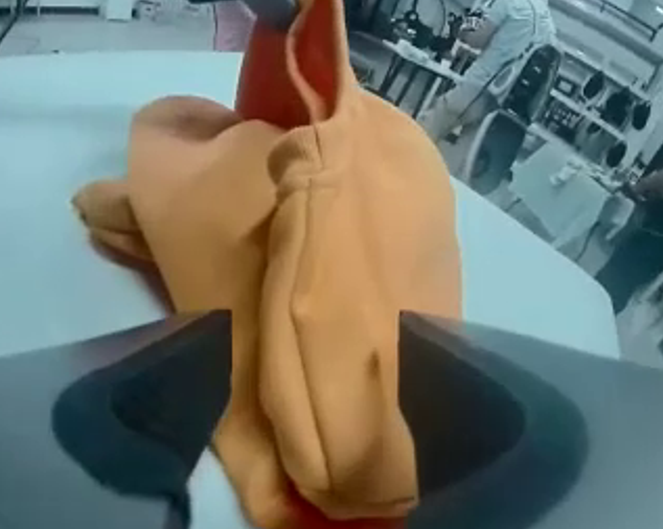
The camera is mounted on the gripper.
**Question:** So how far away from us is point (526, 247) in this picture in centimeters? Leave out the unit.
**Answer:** 41.2

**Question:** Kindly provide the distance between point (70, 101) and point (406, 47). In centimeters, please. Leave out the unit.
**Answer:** 245.5

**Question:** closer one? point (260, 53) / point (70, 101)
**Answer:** point (260, 53)

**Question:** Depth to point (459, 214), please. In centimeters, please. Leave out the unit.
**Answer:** 40.6

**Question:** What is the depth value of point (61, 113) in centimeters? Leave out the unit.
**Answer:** 23.6

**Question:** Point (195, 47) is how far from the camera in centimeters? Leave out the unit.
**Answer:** 258.0

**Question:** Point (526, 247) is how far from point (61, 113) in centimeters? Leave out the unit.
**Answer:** 59.3

